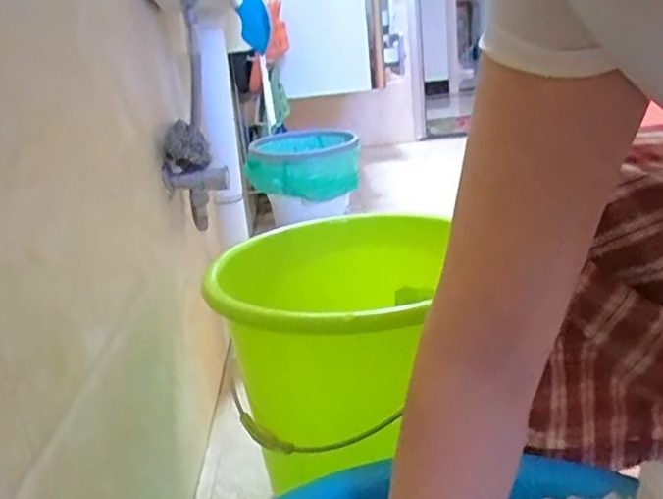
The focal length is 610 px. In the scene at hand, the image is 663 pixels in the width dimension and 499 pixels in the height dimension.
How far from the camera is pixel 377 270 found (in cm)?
74.6

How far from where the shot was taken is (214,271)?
644 mm

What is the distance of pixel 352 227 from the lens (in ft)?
2.422

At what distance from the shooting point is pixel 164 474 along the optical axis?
65.1 centimetres

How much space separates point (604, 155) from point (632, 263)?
137 mm

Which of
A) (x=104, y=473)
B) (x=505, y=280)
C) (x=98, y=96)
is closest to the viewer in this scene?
(x=505, y=280)

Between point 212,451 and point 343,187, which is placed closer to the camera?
point 212,451

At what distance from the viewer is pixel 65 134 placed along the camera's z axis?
0.692 m

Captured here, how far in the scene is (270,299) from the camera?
675 mm

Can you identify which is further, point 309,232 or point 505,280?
point 309,232

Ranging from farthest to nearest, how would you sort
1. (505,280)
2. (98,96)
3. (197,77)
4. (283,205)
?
(283,205) > (197,77) > (98,96) > (505,280)

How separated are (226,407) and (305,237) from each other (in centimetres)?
34.9

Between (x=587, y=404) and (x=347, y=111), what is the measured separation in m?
1.961

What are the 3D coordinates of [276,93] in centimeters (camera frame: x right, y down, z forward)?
(-14.5, -40.5, 158.0)

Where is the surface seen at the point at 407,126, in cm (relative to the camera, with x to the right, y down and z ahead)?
(33.4, -54.0, 266.0)

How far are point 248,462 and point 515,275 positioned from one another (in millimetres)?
584

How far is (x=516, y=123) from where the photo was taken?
0.976 ft

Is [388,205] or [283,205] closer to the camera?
[283,205]

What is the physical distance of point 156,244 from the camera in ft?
2.524

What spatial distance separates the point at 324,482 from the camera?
1.630 ft

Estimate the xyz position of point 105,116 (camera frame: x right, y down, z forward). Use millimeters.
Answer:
(-287, -169, 770)

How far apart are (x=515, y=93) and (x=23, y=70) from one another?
1.303 feet

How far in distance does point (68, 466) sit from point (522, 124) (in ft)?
1.200
